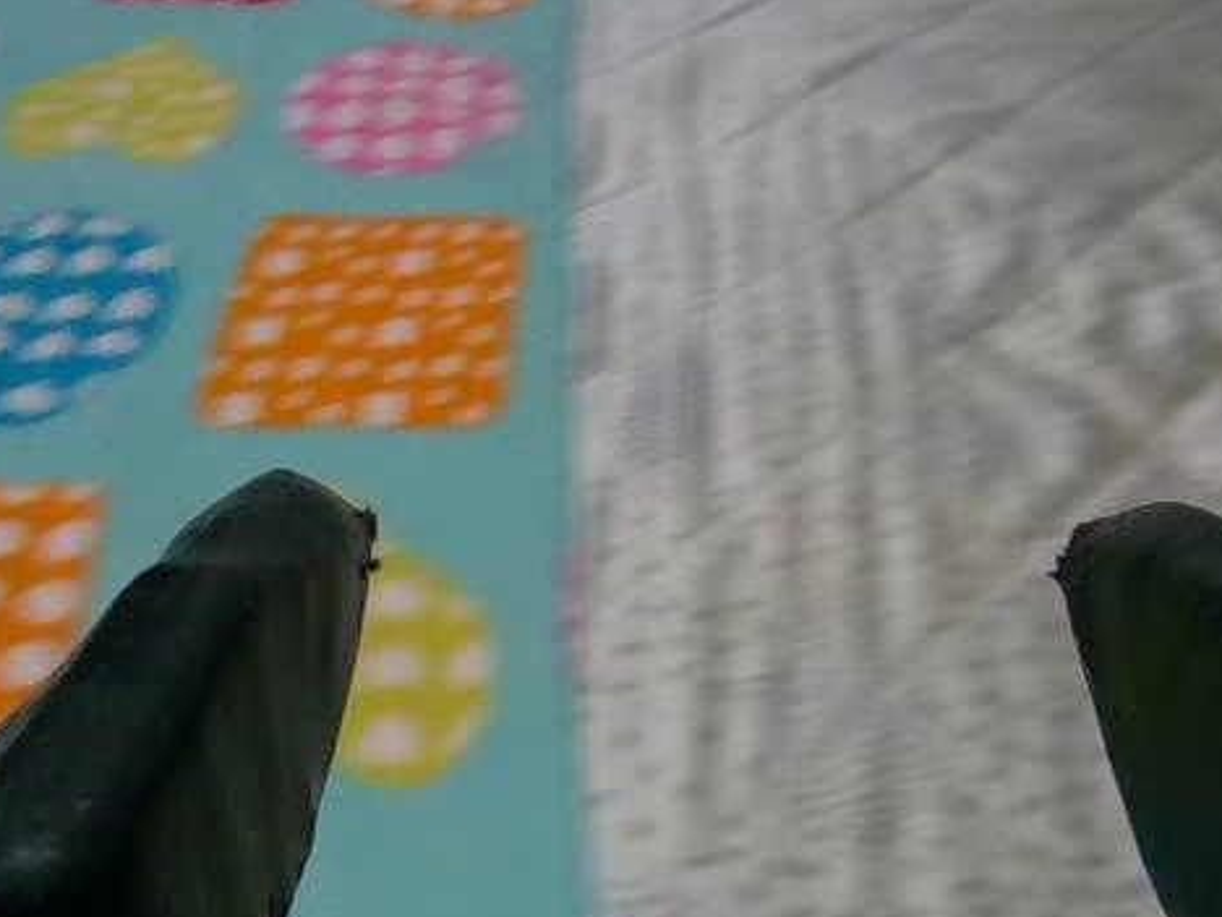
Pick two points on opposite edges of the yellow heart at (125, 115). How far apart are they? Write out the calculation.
Physical size ≈ 11.9 cm
Edges: (16, 152), (229, 81)
Apparent size = √((229 − 16)² + (152 − 81)²) = 225 px
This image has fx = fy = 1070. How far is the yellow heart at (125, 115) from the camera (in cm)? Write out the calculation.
Depth = focal length × physical size ÷ apparent size = 1070 × 11.9 ÷ 225 = 56.6 cm
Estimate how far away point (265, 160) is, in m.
0.567
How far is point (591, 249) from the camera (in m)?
0.539
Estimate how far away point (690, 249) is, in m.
0.543
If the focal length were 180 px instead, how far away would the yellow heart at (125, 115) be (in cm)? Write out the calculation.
Depth = focal length × physical size ÷ apparent size = 180 × 11.9 ÷ 225 = 9.5 cm
